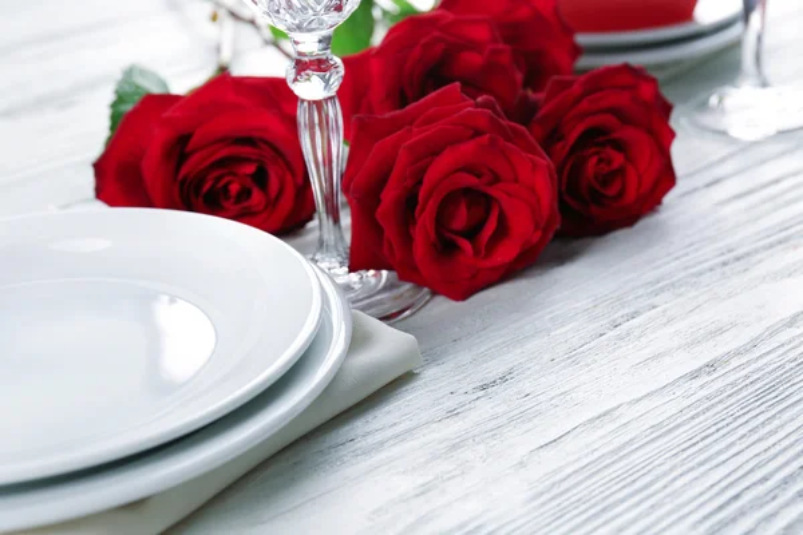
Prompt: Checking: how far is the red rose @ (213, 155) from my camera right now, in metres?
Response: 0.612 m.

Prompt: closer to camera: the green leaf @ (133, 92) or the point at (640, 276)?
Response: The point at (640, 276).

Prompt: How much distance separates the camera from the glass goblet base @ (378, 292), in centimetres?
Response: 59.7 cm.

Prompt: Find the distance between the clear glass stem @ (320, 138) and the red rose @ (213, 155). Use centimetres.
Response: 5.4 cm.

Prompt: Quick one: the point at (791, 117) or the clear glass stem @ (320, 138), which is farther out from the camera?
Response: The point at (791, 117).

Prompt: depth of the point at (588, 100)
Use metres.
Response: 0.608 m.

